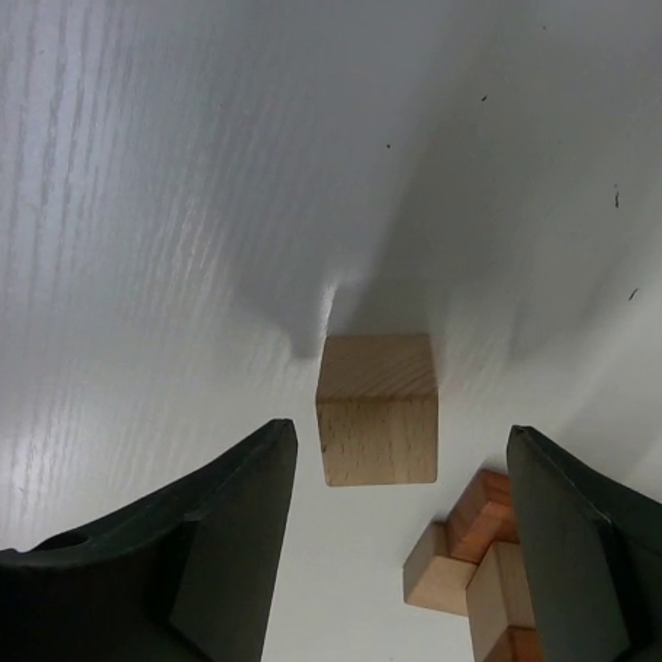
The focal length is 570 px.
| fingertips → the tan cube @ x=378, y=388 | 17 mm |
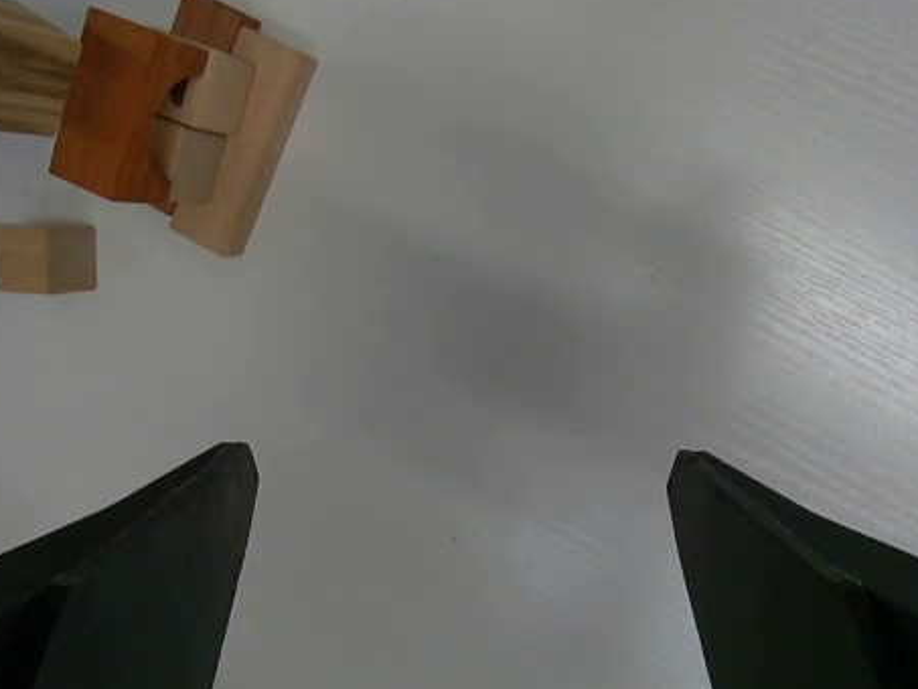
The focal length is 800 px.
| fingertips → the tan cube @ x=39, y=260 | 270 mm |
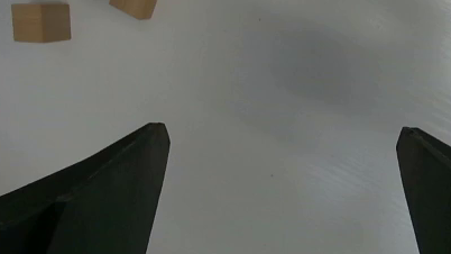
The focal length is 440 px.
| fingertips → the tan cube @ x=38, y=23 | 273 mm |
